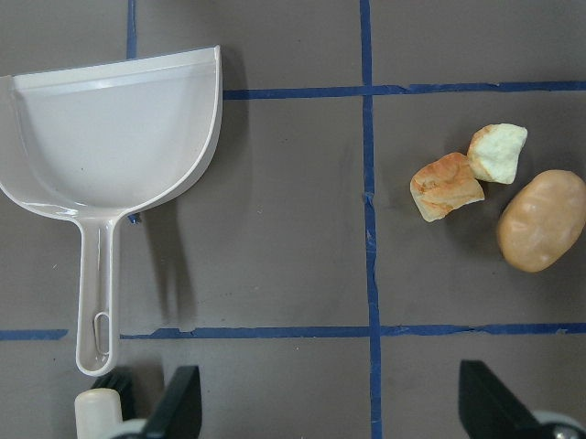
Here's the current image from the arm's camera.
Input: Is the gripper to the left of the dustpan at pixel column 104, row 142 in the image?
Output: no
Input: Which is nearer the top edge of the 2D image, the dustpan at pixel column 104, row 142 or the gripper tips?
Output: the dustpan at pixel column 104, row 142
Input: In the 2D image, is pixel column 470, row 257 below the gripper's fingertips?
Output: no
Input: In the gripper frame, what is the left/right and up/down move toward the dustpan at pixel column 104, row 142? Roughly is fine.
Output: left 20 cm, up 11 cm
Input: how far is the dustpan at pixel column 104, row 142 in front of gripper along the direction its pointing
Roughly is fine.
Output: roughly 28 cm
